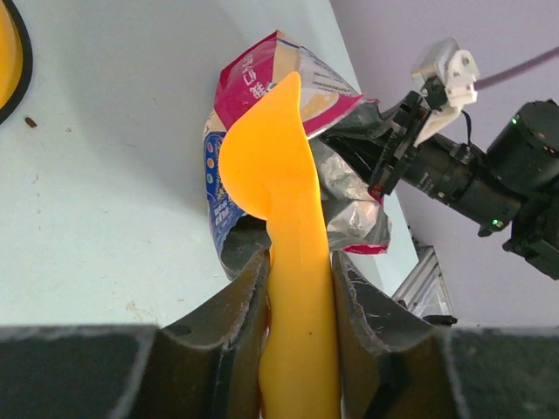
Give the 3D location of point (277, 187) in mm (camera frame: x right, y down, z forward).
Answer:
(-1, -9, 158)

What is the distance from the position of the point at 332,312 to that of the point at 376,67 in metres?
0.805

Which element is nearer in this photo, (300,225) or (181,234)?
(300,225)

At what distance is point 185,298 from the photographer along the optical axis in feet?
1.451

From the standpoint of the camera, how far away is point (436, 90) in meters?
0.278

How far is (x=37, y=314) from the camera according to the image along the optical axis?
34.4 cm

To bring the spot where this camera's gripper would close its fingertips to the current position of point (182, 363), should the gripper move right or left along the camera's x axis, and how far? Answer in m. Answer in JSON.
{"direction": "left", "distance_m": 0.021}

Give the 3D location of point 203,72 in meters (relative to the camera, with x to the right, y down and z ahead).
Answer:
(-0.101, -0.182, 0.508)

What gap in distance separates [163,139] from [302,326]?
0.386 m

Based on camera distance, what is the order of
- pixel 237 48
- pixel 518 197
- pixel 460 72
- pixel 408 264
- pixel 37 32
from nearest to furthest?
pixel 460 72
pixel 518 197
pixel 37 32
pixel 237 48
pixel 408 264

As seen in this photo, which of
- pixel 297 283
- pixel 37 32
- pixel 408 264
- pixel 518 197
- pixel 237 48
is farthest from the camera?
pixel 408 264

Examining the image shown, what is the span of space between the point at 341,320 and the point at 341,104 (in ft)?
0.852

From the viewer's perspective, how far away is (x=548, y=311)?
77.9 cm

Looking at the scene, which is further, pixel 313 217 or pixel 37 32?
pixel 37 32

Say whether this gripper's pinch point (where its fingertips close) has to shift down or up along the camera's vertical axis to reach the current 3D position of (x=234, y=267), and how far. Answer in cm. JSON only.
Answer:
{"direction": "down", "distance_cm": 3.3}

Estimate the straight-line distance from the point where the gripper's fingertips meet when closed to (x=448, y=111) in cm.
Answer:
21.0

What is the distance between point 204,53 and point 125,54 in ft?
0.371

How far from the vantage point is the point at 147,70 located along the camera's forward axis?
452 millimetres

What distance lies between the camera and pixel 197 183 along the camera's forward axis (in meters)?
0.478

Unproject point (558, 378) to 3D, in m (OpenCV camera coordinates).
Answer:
(0.023, 0.014, 0.029)

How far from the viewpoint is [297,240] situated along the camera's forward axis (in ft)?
0.449

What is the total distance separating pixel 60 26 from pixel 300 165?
1.200 ft

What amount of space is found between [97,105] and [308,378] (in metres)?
0.393

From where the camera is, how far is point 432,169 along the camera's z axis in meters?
0.339

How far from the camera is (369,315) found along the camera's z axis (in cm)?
8.0

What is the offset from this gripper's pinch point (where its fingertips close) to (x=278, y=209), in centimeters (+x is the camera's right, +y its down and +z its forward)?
(-1.0, -1.8, 0.1)

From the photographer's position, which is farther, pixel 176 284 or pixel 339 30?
pixel 339 30
